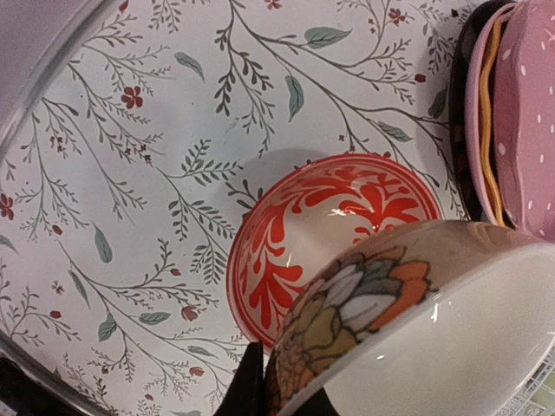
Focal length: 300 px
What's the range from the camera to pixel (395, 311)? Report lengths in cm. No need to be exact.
5 cm.

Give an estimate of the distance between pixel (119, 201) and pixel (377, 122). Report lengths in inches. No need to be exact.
7 in.

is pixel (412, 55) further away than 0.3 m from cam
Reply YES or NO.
NO.

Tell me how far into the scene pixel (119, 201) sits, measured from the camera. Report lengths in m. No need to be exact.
0.16 m.

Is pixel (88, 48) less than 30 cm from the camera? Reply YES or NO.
YES.

